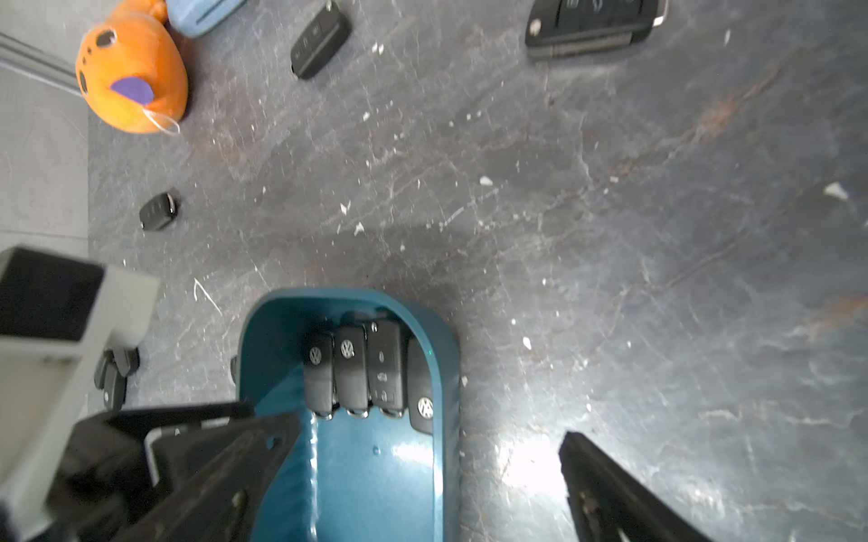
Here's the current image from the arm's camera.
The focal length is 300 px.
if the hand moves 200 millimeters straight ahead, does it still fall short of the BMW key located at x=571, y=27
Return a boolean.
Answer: False
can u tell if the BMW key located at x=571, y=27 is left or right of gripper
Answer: My answer: right.
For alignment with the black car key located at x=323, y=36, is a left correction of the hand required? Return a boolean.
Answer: True
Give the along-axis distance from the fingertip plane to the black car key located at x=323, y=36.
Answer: 253 millimeters ahead.
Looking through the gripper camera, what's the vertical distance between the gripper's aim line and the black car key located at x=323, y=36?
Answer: The black car key located at x=323, y=36 is 140 millimeters up.
